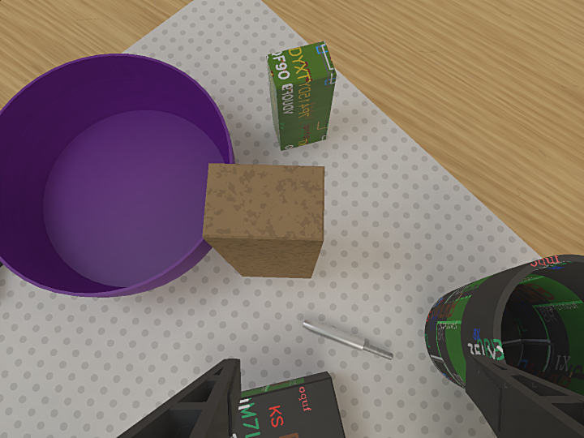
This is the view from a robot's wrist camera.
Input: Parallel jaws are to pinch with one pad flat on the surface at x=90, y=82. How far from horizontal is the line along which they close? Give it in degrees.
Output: 5
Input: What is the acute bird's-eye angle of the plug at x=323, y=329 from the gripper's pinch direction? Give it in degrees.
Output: 22
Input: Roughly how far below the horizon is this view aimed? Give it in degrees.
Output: 75
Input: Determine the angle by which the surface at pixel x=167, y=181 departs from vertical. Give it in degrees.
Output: 90
